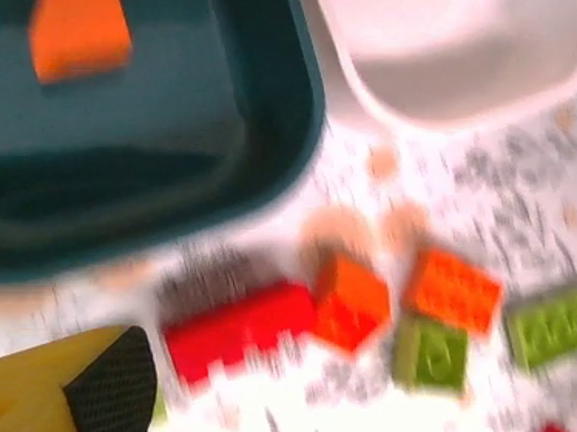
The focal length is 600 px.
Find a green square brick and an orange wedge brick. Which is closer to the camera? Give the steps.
Green square brick: at (429, 361), depth ≈ 29.8 cm
Orange wedge brick: at (80, 34), depth ≈ 24.4 cm
Depths: 24.4 < 29.8
Answer: orange wedge brick
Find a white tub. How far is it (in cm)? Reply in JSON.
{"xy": [451, 8], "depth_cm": 36.8}
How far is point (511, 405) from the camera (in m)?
0.34
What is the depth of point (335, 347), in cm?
29.0
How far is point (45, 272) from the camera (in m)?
0.20
